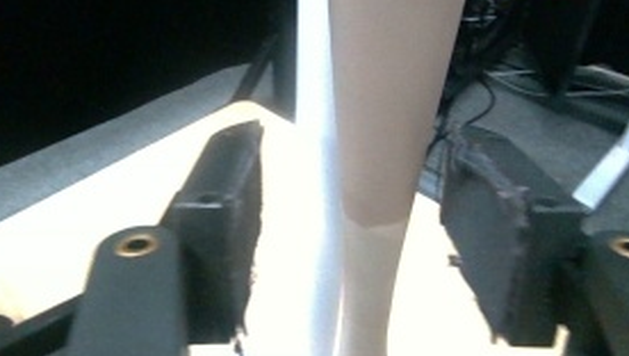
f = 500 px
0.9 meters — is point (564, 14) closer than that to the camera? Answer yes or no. no
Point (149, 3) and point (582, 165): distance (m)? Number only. 1.42
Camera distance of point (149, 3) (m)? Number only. 1.42
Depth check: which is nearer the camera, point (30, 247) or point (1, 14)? point (30, 247)
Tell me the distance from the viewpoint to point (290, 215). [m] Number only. 0.53
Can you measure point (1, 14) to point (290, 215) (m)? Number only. 1.09
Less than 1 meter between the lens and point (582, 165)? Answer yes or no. no
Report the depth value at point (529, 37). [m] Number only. 2.02
